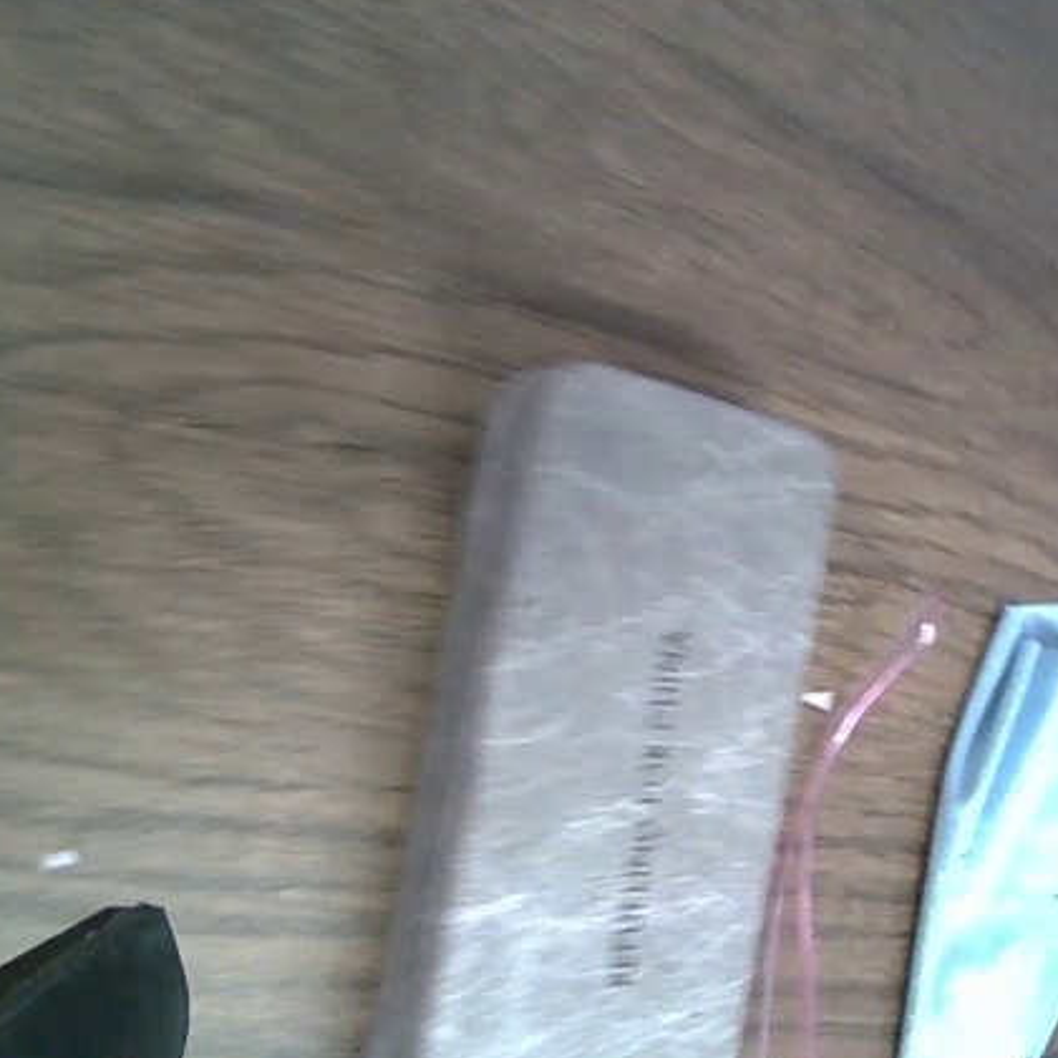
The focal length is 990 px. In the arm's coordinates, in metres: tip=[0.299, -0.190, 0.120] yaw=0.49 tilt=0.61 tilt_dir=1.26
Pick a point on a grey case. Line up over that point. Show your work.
Grey case: pixel (552, 1051)
Spot straight below the gripper: (383, 764)
Gap right in the picture ≈ 0.022 m
Gap up in the picture ≈ -0.048 m
Picture right, in the arm's axes = (cos(yaw), sin(yaw)) = (cos(0.49), sin(0.49)) = (0.882, 0.471)
Picture up, in the arm's axes = (-sin(yaw), cos(yaw)) = (-0.471, 0.882)
Move = gap right × picture right + gap up × picture up = 0.022 × (0.882, 0.471) + (-0.048) × (-0.471, 0.882) = (0.042, -0.032) m
New position = tip + move = (0.299, -0.190) + (0.042, -0.032) = (0.341, -0.222) m
Distance to move = √(0.042² + (-0.032)²) = 0.053 m
Already lined up (within 0.02 m)? 0.053 ≥ 0.02, so no
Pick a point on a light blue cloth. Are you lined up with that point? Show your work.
Light blue cloth: pixel (1029, 870)
Spot straight below the gripper: (383, 764)
Gap right in the picture ≈ 0.175 m
Gap up in the picture ≈ -0.044 m
Picture right, in the arm's axes = (cos(yaw), sin(yaw)) = (cos(0.49), sin(0.49)) = (0.882, 0.471)
Picture up, in the arm's axes = (-sin(yaw), cos(yaw)) = (-0.471, 0.882)
Move = gap right × picture right + gap up × picture up = 0.175 × (0.882, 0.471) + (-0.044) × (-0.471, 0.882) = (0.175, 0.044) m
New position = tip + move = (0.299, -0.190) + (0.175, 0.044) = (0.474, -0.146) m
Distance to move = √(0.175² + 0.044²) = 0.180 m
Lined up (within 0.02 m)? 0.180 ≥ 0.02, so no
